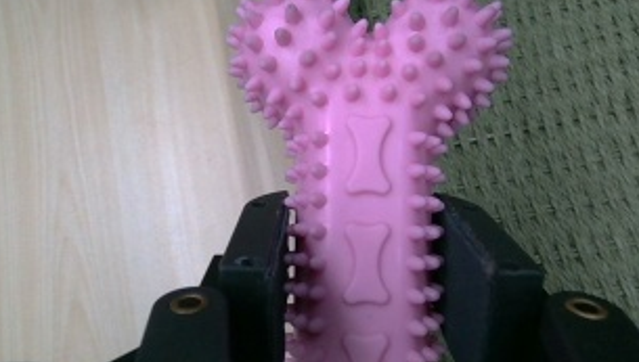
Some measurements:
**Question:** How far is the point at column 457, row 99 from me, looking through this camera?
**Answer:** 0.078 m

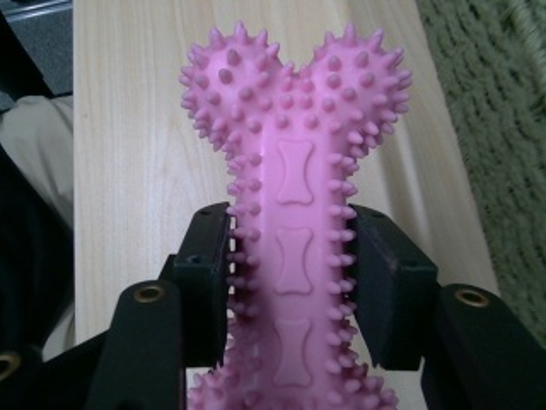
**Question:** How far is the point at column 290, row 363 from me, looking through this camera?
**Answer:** 0.071 m

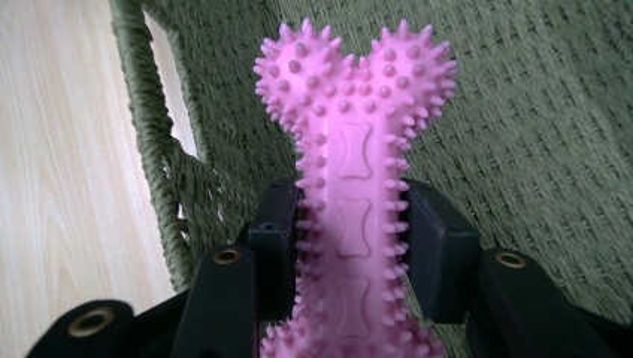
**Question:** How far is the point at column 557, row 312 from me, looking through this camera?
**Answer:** 0.049 m

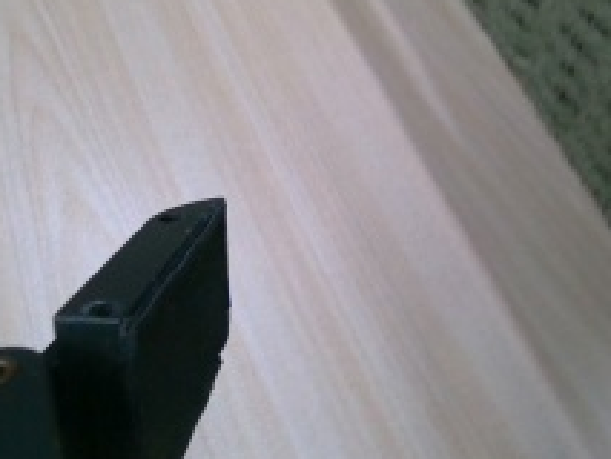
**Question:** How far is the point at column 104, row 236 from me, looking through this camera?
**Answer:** 0.225 m

